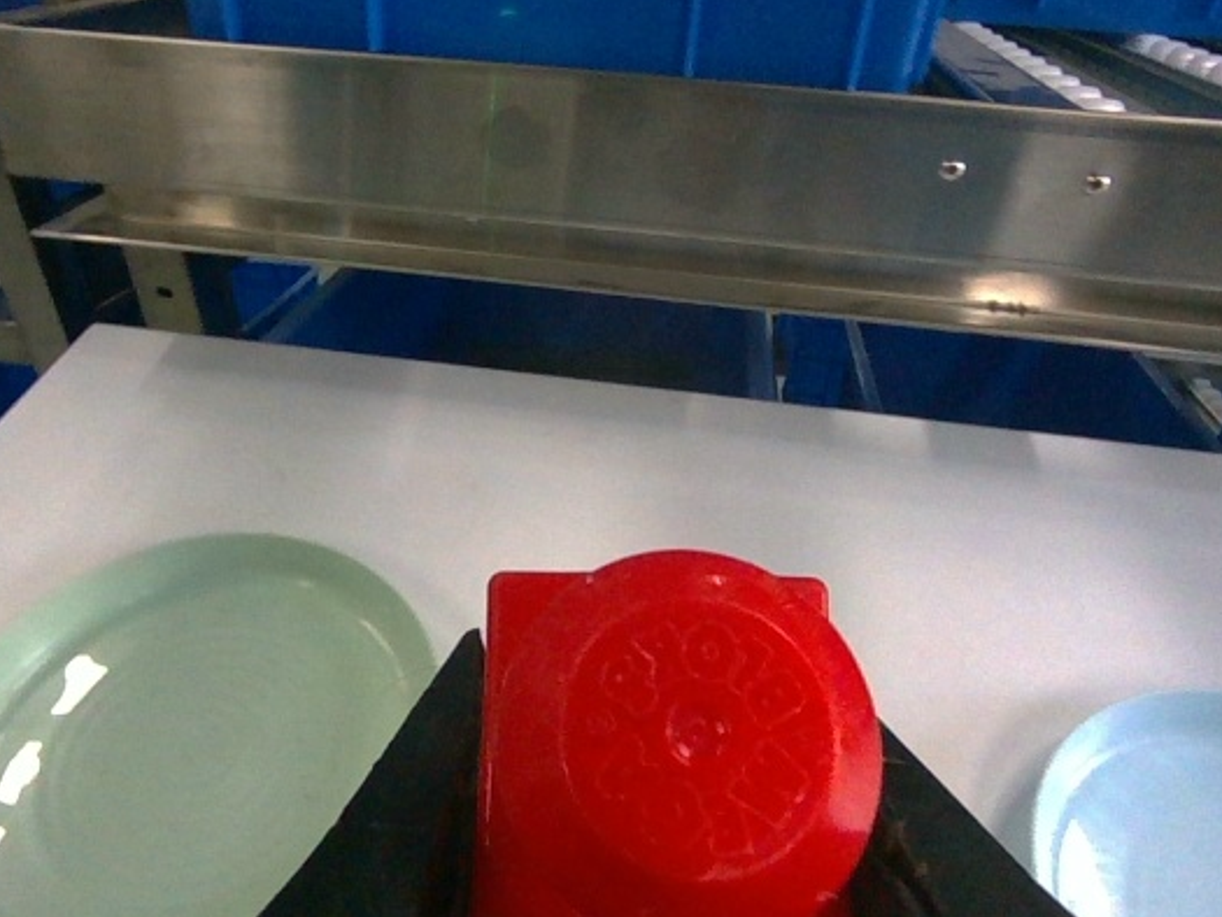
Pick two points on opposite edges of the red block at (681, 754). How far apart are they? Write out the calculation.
True size: about 3.1 cm
Edges: (482, 745), (879, 763)
Apparent size = sqrt((879 - 482)^2 + (763 - 745)^2) = 397 px
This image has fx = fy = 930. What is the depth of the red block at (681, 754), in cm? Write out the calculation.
Depth = focal length * true size / apparent size = 930 * 3.1 / 397 = 7.3 cm
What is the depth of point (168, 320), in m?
0.683
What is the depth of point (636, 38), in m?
0.385
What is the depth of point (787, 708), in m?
0.069
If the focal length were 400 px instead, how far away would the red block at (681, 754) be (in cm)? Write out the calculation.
Depth = focal length * true size / apparent size = 400 * 3.1 / 397 = 3.1 cm
